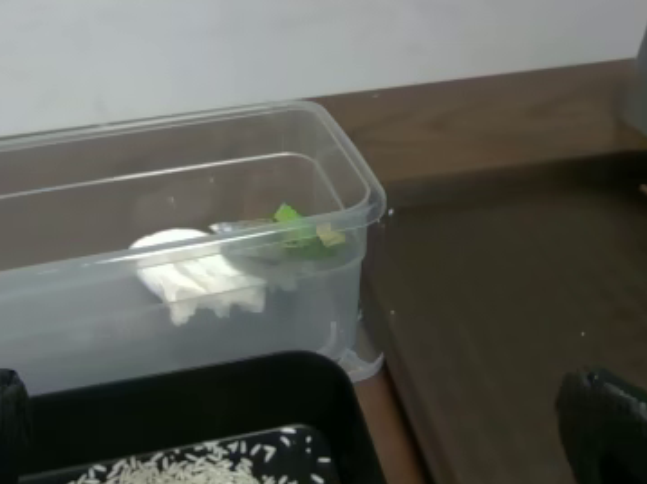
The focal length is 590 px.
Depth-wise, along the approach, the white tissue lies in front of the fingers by 14.4 cm.
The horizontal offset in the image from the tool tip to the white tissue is 4.1 cm left.
